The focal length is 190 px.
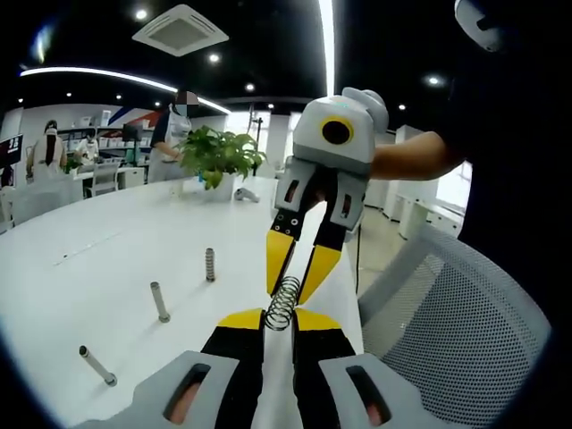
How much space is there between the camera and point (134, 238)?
357 mm

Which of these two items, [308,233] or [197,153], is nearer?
[308,233]

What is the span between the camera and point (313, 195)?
17.8cm

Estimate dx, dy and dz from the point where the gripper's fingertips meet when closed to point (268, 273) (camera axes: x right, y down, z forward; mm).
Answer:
(-14, -21, 17)

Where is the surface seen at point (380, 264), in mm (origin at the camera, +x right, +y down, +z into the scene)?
(1248, 558, 2163)

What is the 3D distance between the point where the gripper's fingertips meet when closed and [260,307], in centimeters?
14.8

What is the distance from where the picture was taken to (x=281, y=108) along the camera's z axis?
15.376 feet

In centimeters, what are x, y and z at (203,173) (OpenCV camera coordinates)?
(-31.2, -18.7, 68.0)

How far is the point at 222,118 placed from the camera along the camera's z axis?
489.6cm

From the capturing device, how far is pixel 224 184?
2.508 feet

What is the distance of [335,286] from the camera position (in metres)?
0.312

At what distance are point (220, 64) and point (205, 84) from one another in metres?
0.994

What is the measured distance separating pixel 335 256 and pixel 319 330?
0.067m

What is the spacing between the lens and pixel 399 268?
24.2 cm

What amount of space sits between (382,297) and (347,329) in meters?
0.084

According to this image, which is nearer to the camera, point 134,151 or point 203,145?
point 203,145

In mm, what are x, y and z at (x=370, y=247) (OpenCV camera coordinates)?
(1340, 392, 2673)

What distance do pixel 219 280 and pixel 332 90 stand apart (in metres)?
4.311

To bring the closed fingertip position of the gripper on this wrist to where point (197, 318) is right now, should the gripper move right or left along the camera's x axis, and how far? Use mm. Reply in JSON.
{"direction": "left", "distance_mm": 113}

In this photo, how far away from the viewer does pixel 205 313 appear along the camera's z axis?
21.4cm

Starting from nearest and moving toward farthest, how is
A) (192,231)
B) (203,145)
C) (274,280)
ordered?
(274,280) < (192,231) < (203,145)

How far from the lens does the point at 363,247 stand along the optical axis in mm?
2632

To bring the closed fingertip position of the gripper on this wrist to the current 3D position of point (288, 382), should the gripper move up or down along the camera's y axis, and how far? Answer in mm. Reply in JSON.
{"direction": "down", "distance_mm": 101}

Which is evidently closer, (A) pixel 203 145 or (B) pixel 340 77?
(A) pixel 203 145

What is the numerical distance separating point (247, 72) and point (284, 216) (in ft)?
14.502

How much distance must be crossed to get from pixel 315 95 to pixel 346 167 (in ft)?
15.791

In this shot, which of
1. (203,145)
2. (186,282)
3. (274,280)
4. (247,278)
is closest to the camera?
(274,280)
